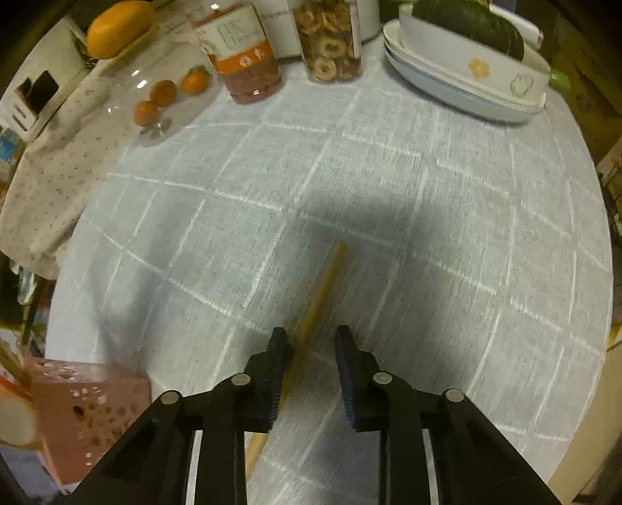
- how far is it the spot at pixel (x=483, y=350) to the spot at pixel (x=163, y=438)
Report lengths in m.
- 0.149m.
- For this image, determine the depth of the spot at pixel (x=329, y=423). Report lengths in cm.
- 10.9cm.
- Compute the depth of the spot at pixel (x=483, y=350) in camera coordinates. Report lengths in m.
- 0.103m.
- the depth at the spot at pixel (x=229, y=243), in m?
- 0.146m.
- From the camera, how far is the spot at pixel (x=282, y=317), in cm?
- 12.9cm.
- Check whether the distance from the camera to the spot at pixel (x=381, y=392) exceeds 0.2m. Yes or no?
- No.
